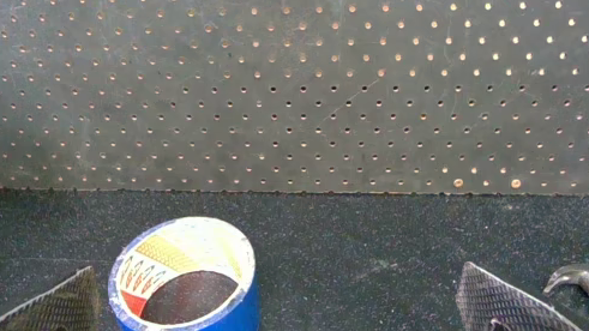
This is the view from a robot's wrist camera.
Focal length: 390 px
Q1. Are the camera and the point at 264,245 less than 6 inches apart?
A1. no

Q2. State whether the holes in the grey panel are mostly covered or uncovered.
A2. Mostly uncovered

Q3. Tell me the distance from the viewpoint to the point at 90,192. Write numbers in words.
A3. fifteen inches

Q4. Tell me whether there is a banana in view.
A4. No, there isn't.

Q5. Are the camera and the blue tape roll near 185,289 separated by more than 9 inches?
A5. yes

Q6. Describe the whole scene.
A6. A roll of blue tape sits on a dark speckled surface, in front of a grey panel covered in rows of small holes. Two textured gripper fingers show at the lower left and lower right, and part of a shiny metallic object is visible at the right edge.

